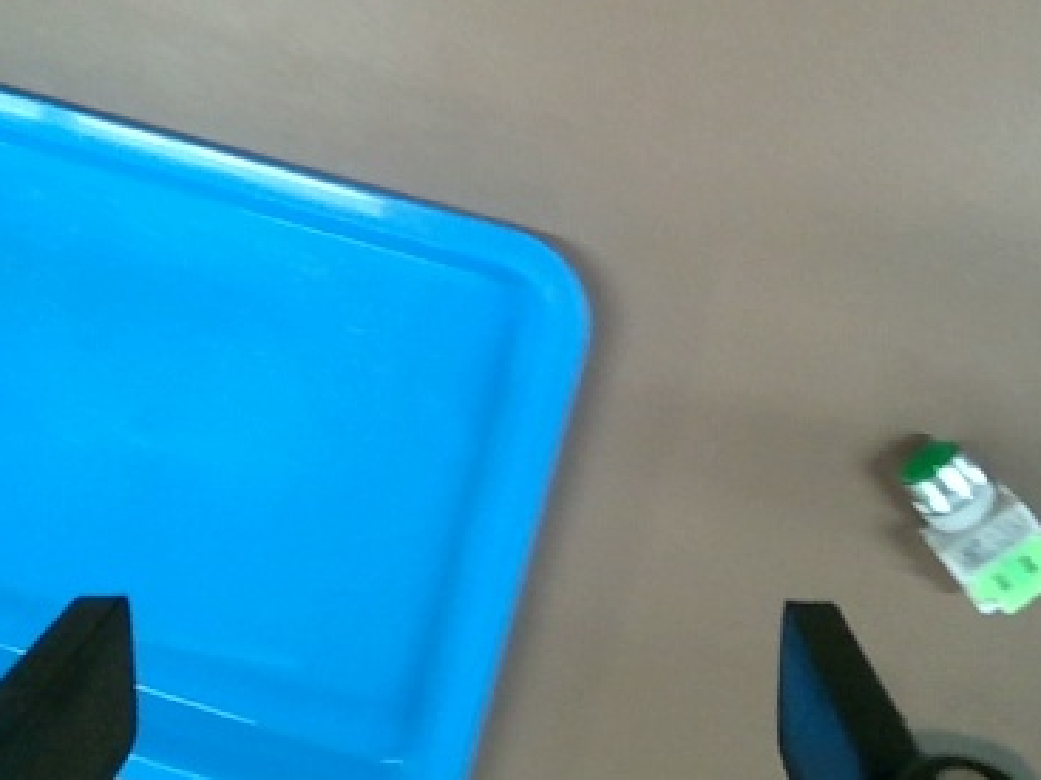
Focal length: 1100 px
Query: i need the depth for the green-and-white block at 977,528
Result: 0.410m
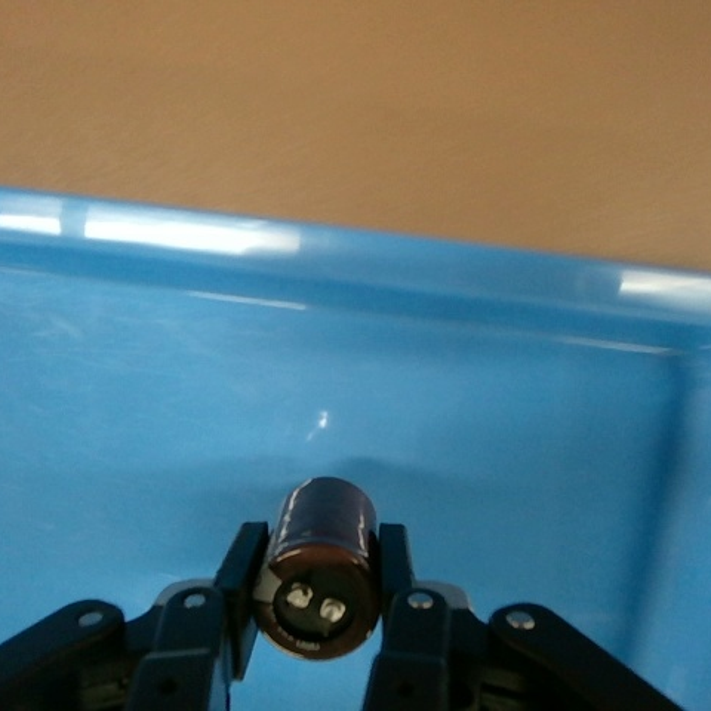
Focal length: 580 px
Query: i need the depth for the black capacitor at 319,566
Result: 0.133m
